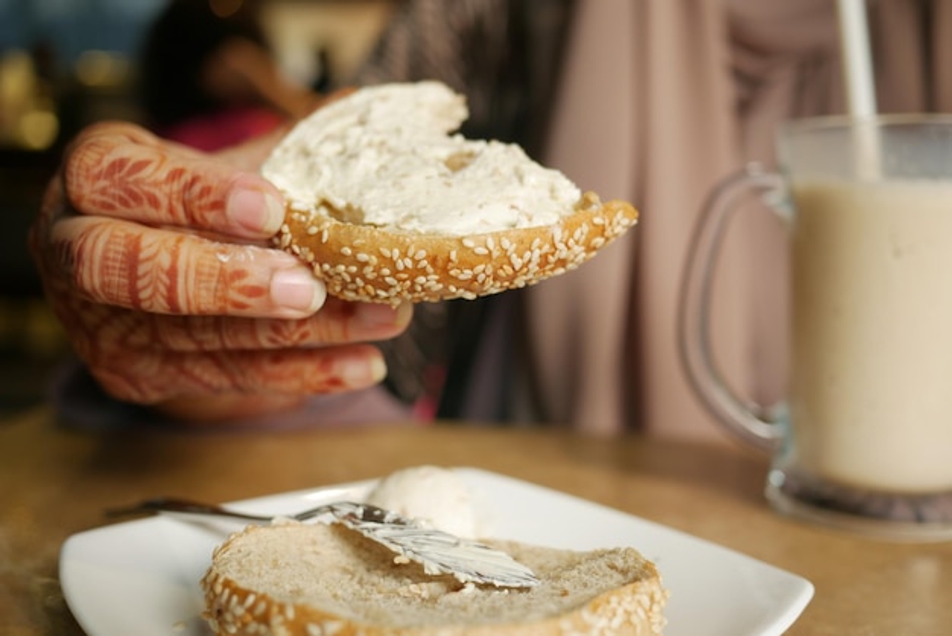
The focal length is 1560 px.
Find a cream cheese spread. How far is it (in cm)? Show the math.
Pixel: (414, 168)
Edge pixels: (280, 143), (578, 195)
Size in pixels = √((578 - 280)² + (195 - 143)²) = 303 px
True size ≈ 8.0 cm
Depth = focal length × true size / size in pixels = 1560 × 8.0 / 303 = 41.2 cm
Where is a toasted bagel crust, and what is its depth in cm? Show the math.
Pixel: (446, 254)
Edge pixels: (282, 248), (634, 221)
Size in pixels = √((634 - 282)² + (248 - 221)²) = 353 px
True size ≈ 8.8 cm
Depth = focal length × true size / size in pixels = 1560 × 8.8 / 353 = 38.9 cm
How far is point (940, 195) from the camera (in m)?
0.450
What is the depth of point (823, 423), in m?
0.474
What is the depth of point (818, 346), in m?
0.476
